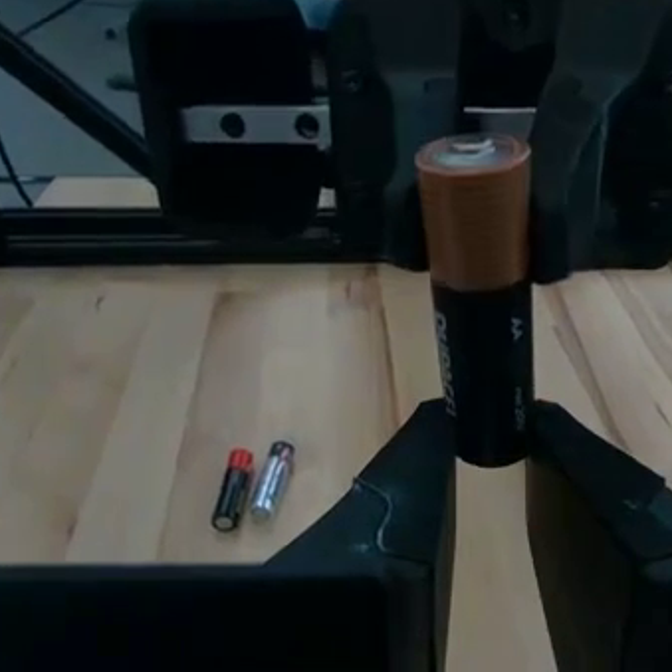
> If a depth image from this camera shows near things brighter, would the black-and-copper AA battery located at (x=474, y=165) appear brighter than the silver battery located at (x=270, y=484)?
yes
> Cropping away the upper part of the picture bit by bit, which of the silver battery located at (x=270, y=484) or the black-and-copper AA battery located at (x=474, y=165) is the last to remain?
the silver battery
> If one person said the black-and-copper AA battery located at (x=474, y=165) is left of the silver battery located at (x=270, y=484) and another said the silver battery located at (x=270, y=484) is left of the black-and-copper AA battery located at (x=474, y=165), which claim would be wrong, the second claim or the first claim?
the first claim
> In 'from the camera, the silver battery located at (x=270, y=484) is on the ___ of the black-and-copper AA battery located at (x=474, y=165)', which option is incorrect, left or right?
right
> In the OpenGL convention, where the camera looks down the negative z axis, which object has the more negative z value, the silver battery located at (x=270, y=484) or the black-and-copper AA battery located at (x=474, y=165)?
the silver battery
